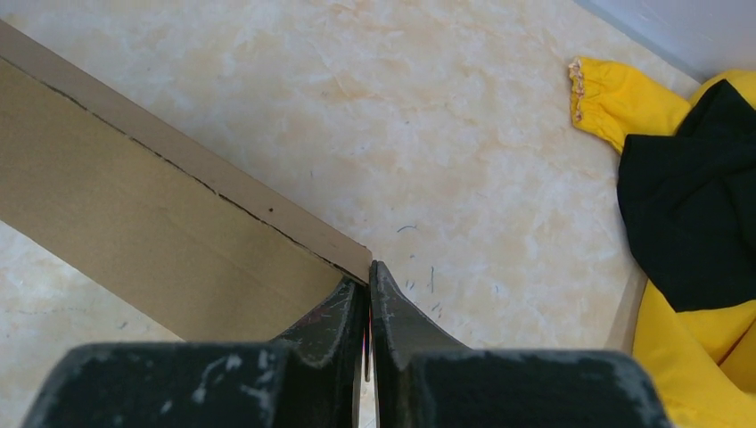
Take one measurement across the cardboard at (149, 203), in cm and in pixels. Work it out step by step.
Actual span ≈ 7.3 cm
Endpoints: (100, 283), (190, 139)
Span in the image = √((190 - 100)² + (283 - 139)²) = 170 px
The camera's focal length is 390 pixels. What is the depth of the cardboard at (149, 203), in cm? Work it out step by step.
Depth = focal length · actual span / span in the image = 390 · 7.3 / 170 = 16.7 cm
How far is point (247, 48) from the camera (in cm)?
37.7
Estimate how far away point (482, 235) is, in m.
0.386
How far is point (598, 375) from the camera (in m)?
0.032
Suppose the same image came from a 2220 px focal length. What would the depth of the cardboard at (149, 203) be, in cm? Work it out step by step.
Depth = focal length · actual span / span in the image = 2220 · 7.3 / 170 = 95.3 cm
